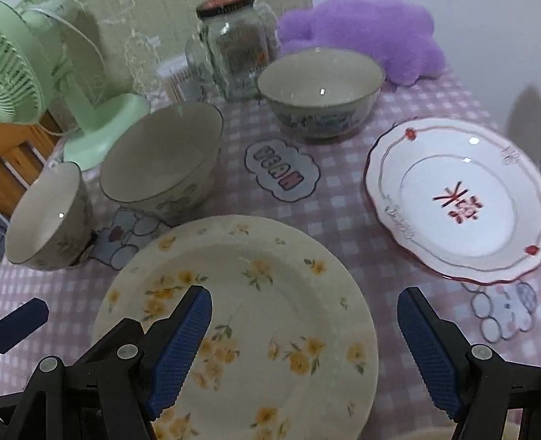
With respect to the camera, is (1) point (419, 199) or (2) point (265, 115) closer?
(1) point (419, 199)

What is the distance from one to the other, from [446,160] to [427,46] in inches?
7.05

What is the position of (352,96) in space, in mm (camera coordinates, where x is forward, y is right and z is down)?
(291, 85, -132)

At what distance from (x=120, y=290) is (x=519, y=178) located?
1.190 feet

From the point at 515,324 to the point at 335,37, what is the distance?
0.364 metres

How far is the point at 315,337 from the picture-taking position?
0.589ft

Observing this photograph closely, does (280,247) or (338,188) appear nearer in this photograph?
(280,247)

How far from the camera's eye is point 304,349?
0.596 feet

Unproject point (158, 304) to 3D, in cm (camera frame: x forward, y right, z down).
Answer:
(21.9, -9.0, 6.6)

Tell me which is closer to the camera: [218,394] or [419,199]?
[218,394]

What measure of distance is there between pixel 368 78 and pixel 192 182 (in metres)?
0.198

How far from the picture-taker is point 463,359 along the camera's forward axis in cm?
6.3

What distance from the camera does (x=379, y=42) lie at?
0.302m

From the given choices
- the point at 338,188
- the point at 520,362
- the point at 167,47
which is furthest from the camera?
the point at 167,47

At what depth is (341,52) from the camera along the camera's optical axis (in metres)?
0.288

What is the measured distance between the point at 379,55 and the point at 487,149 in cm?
17.8

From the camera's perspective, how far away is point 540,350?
0.458 ft

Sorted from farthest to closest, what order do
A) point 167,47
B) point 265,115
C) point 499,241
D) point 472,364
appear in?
point 167,47 > point 265,115 > point 499,241 > point 472,364

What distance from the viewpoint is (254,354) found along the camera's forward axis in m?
0.192

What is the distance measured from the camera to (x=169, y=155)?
288 mm

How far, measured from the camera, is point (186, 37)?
39.4cm

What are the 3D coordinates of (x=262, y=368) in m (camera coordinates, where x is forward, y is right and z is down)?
(0.185, -0.007, 0.101)

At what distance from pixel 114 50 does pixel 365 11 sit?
1.321ft
